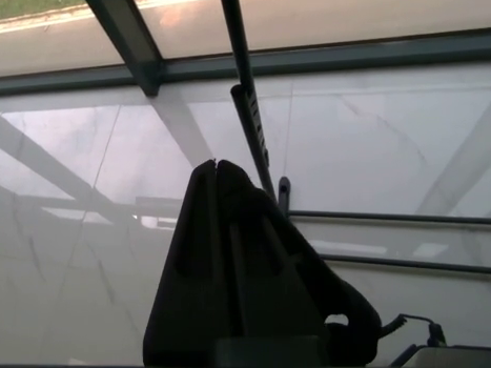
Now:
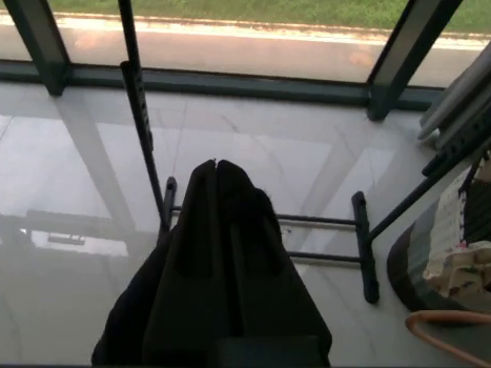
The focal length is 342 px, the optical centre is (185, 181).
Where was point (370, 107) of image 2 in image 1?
out of view
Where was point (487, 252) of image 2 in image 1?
out of view
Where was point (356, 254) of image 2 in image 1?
out of view
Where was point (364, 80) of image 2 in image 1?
out of view
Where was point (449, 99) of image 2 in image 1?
out of view
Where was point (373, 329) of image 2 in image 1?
out of view
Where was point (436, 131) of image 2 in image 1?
out of view
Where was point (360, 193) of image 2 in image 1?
out of view
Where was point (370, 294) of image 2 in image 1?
out of view
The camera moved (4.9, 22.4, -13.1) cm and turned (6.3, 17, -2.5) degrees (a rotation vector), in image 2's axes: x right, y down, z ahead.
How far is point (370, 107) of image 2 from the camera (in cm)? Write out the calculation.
Same point in image 1: out of view, so can't triangulate
Estimated depth ≈ 108.8 cm
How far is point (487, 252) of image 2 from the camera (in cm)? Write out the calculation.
Same point in image 1: out of view, so can't triangulate
Estimated depth ≈ 55.0 cm
